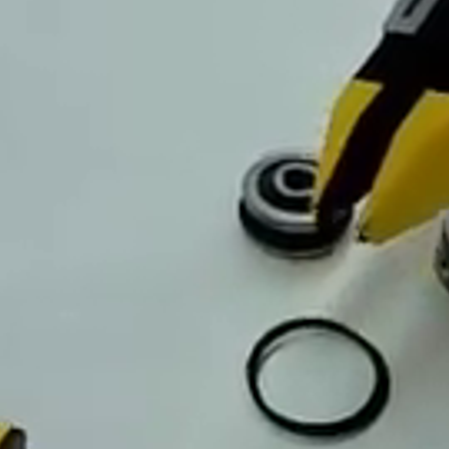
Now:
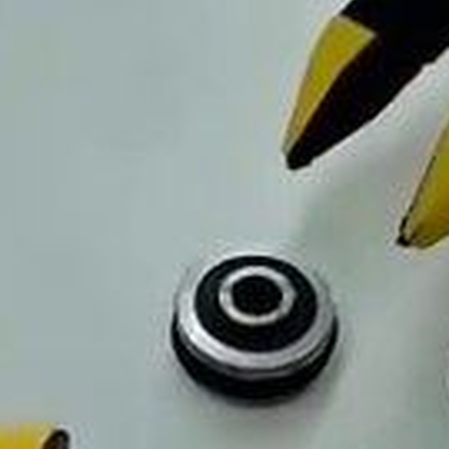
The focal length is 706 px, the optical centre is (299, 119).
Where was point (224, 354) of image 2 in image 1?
[273, 212]
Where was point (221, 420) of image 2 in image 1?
[265, 264]
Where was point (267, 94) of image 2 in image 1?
[326, 68]
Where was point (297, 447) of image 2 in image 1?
[316, 285]
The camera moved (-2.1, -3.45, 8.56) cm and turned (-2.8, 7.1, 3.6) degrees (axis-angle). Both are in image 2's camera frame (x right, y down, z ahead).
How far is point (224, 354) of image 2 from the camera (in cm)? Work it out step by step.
Same point in image 1: (273, 212)
Lens distortion: too large to triangulate
Depth by eye ≈ 16.5 cm
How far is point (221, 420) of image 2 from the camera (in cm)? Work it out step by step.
Same point in image 1: (265, 264)
Lens distortion: too large to triangulate
Depth by eye ≈ 16.8 cm
